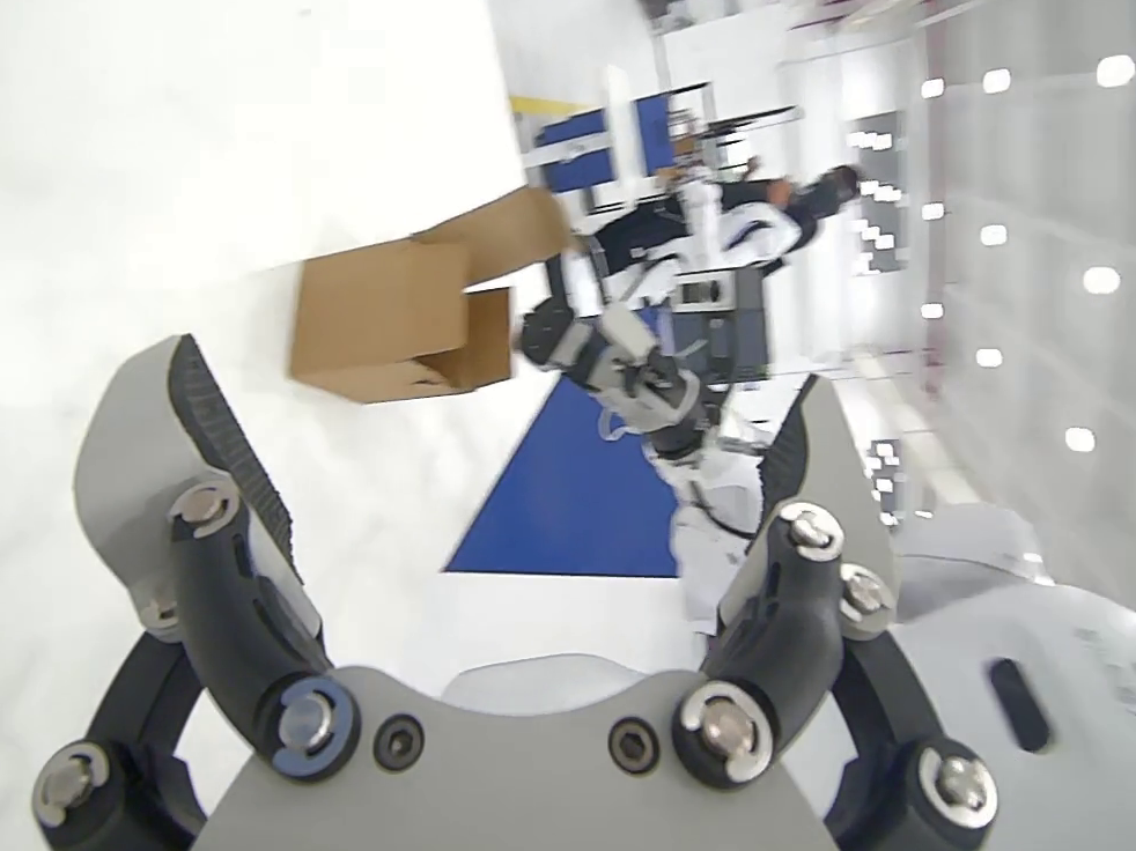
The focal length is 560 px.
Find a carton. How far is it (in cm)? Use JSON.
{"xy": [384, 325], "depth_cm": 32.4}
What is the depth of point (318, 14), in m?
0.402
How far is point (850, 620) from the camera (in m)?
0.078
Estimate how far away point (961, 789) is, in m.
0.061
